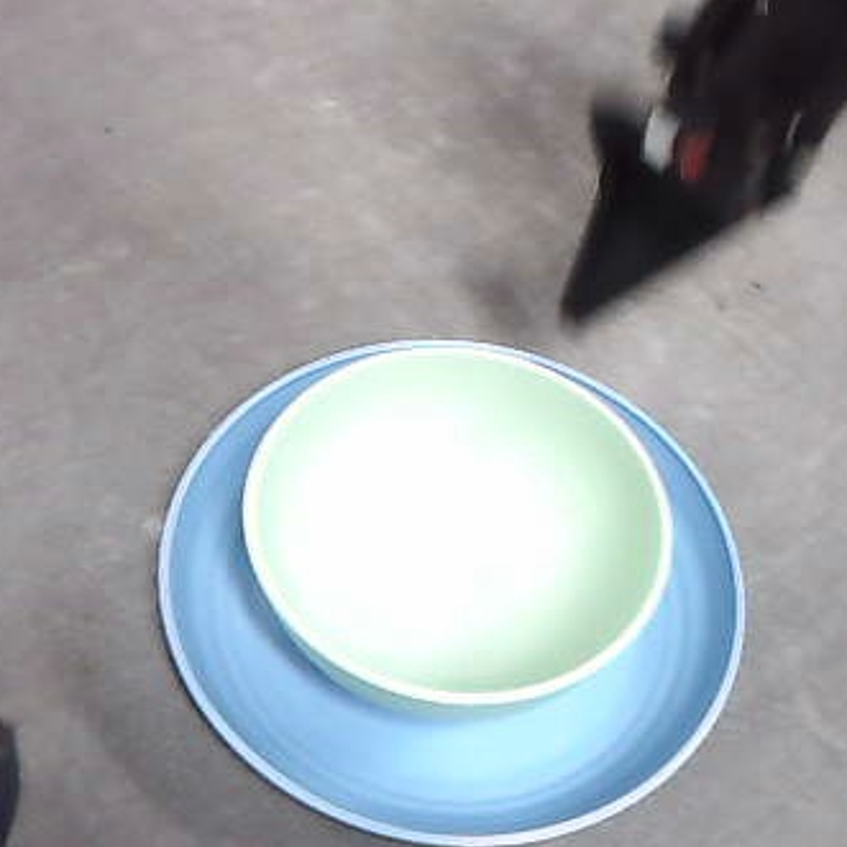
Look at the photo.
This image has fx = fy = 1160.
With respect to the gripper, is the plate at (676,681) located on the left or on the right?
Pretty sure it's right.
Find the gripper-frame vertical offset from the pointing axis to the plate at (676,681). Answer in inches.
You'd move 5.4 in down.
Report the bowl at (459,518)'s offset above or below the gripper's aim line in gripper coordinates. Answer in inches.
The gripper should go 3.9 in down.
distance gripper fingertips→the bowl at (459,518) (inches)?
It measures 12.3 in.
